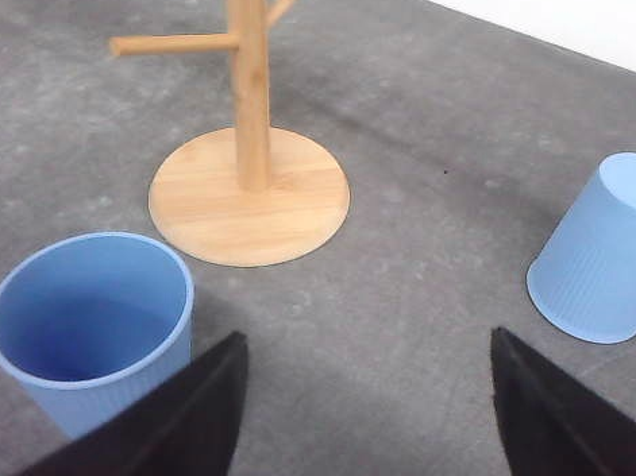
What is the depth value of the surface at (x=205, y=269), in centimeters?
I'd say 42.9 cm.
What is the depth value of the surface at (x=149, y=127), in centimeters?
I'd say 53.2 cm.
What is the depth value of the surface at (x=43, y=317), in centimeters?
I'd say 30.8 cm.
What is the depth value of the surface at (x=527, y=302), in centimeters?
I'd say 41.9 cm.
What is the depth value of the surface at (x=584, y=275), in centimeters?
I'd say 37.4 cm.
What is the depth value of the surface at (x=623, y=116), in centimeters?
I'd say 58.0 cm.
